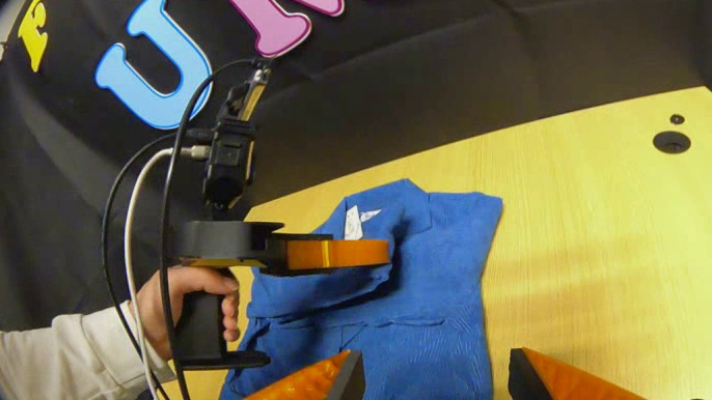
Let me know the depth of the surface at x=225, y=40. (in mm) Reply in plain English. -> Approximately 492 mm.
Let me know the depth of the surface at x=532, y=227. (in mm) Reply in plain English. -> Approximately 341 mm.
Let me know the depth of the surface at x=396, y=183. (in mm) Reply in plain English. -> Approximately 549 mm.
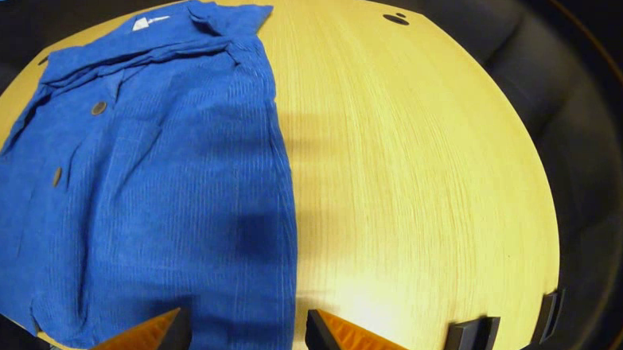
Let me know the depth of the surface at x=103, y=95. (in mm) Reply in plain English. -> Approximately 225 mm.
Let me know the depth of the surface at x=291, y=85. (in mm) Reply in plain English. -> Approximately 256 mm.
Let me know the depth of the surface at x=239, y=156. (in mm) Reply in plain English. -> Approximately 196 mm.
